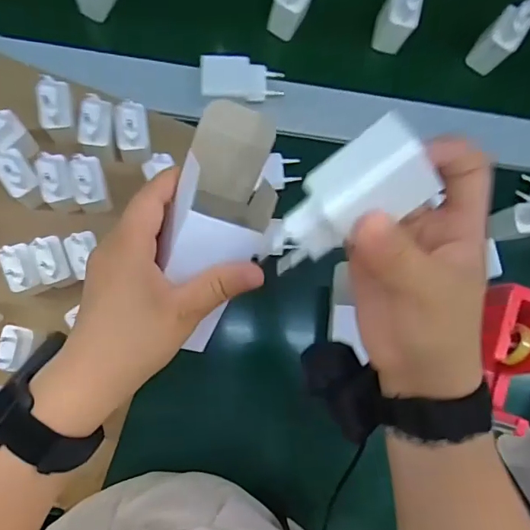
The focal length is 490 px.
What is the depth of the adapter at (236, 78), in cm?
47.0
